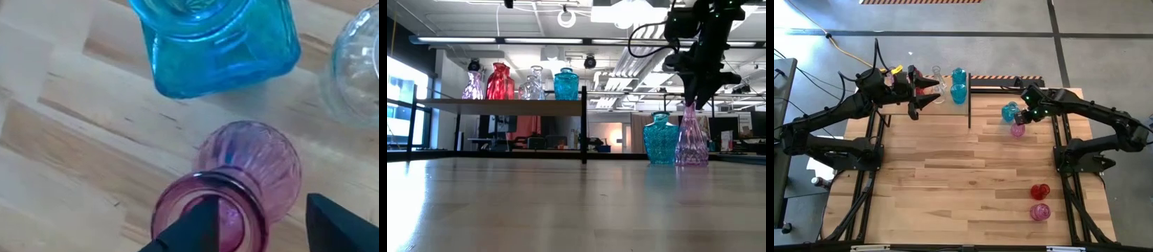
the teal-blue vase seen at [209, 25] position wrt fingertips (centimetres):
1.8 left, 5.5 up and 2.4 forward
